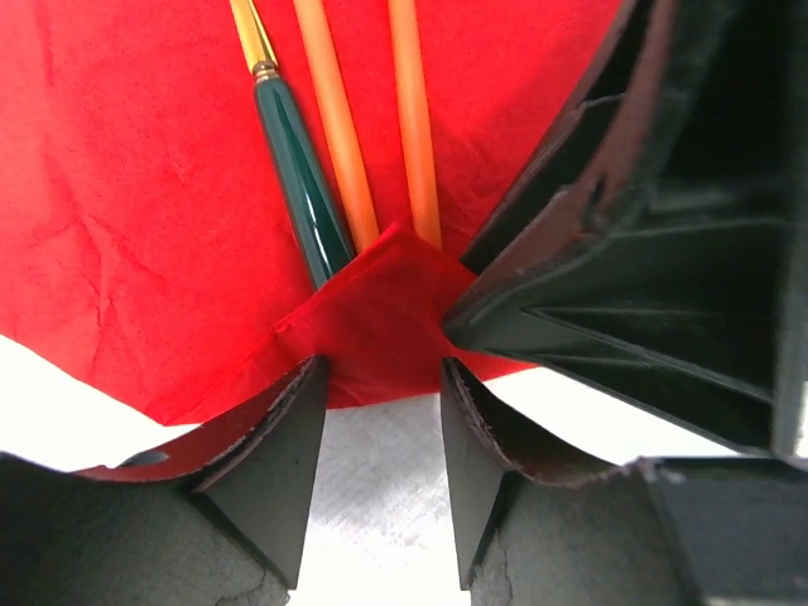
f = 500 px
Prompt: Express the location of the teal handle relative to the camera as a 3D vector in metres, with the axes being x forward, y right, z down.
Response: (0.139, -0.021, -0.017)

Prompt: Determine where the gold shaft lies with respect to the gripper's fingertips, reporting x, y, z in metres with camera axes x forward, y right, z down.
Response: (-0.017, -0.034, -0.090)

